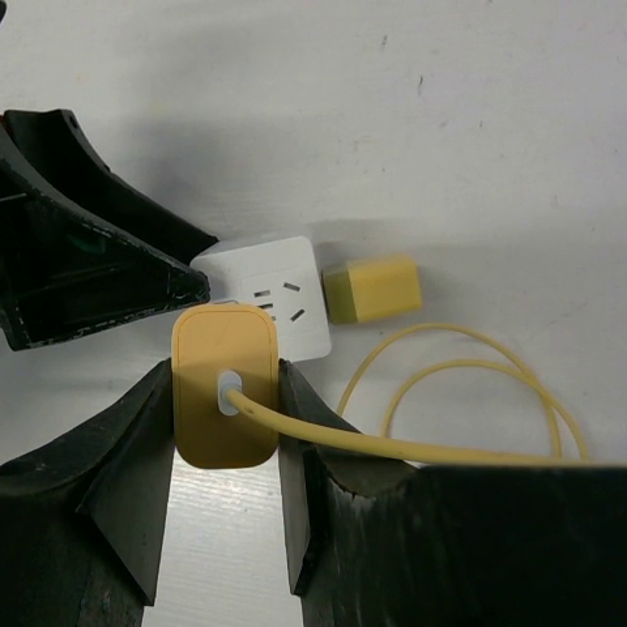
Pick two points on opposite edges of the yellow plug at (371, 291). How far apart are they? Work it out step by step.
True span ≈ 2.9 cm
Endpoints: (366, 260), (377, 319)
Span in pixels = √((377 - 366)² + (319 - 260)²) = 60 px
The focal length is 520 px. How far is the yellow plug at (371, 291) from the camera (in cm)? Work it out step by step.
Distance from the camera = focal length × true span / span in pixels = 520 × 2.9 / 60 = 25.1 cm
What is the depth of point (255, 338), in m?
0.13
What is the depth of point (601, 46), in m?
0.28
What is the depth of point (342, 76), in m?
0.32
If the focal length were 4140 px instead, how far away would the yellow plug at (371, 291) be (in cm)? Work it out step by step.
Distance from the camera = focal length × true span / span in pixels = 4140 × 2.9 / 60 = 200.1 cm
